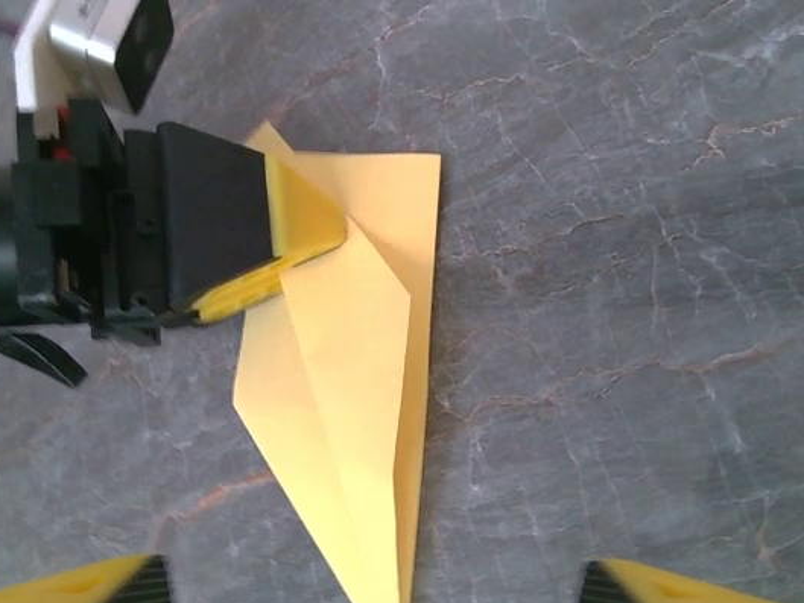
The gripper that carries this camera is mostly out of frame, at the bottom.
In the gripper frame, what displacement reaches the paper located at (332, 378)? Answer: 1.6cm left, then 3.1cm down, then 12.8cm forward.
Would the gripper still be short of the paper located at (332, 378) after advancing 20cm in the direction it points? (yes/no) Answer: No.
